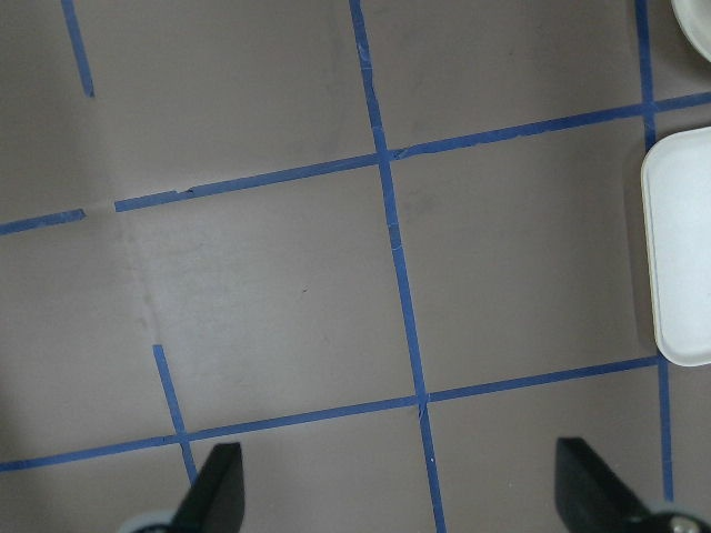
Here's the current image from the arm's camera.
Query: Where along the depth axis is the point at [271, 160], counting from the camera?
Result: The point at [271, 160] is at a depth of 46.5 cm.
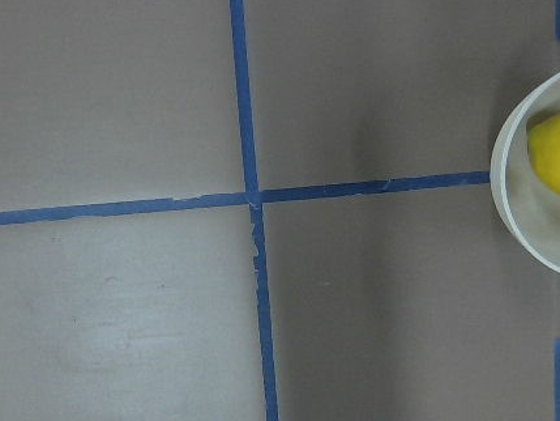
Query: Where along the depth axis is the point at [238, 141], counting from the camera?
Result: The point at [238, 141] is at a depth of 47.0 cm.
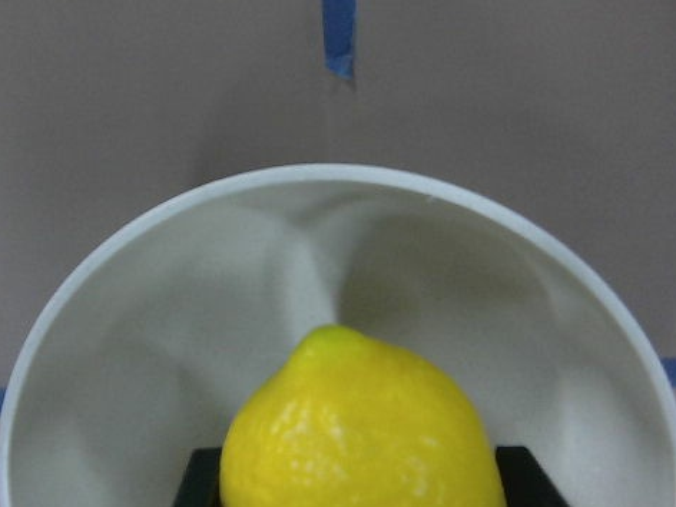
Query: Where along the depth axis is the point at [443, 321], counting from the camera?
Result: The point at [443, 321] is at a depth of 21.0 cm.
